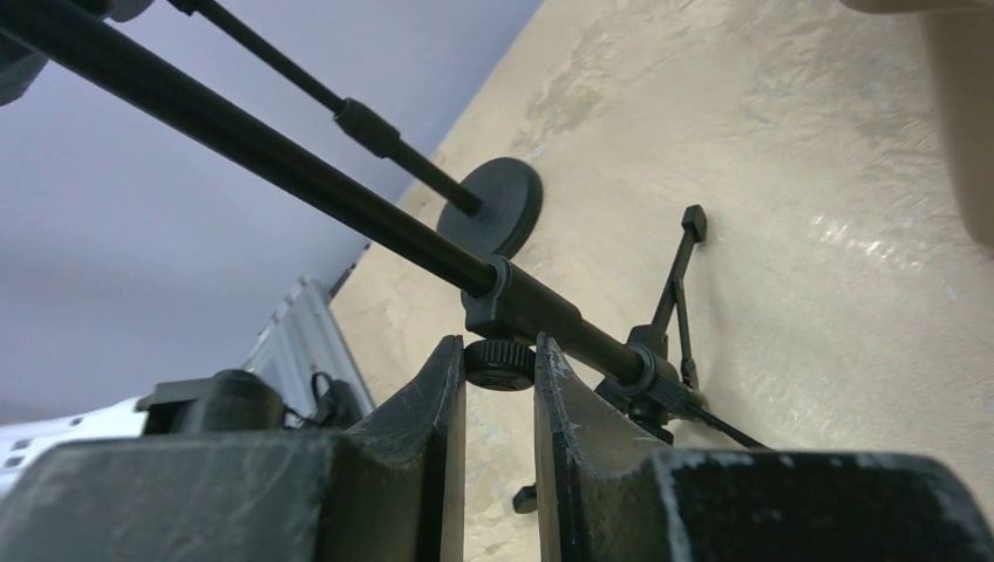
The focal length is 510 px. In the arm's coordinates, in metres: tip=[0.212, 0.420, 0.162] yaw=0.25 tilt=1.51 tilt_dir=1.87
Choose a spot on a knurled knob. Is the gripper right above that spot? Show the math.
Knurled knob: pixel (497, 364)
Spot straight below the gripper: (499, 378)
Offset right in the image ≈ 0.010 m
Offset up in the image ≈ -0.005 m, after correcting for the viewing angle (in raw pixels, the point is above the landing spot)
Image right, in the arm's axes = (cos(yaw), sin(yaw)) = (cos(0.25), sin(0.25)) = (0.969, 0.247)
Image up, in the arm's axes = (-sin(yaw), cos(yaw)) = (-0.247, 0.969)
Move = offset right × image right + offset up × image up = 0.010 × (0.969, 0.247) + (-0.005) × (-0.247, 0.969) = (0.011, -0.002) m
Goal = tip + move = (0.212, 0.420) + (0.011, -0.002) = (0.223, 0.418) m
Length of the move = √(0.011² + (-0.002)²) = 0.011 m
Lined up (within 0.02 m)? 0.011 < 0.02, so yes
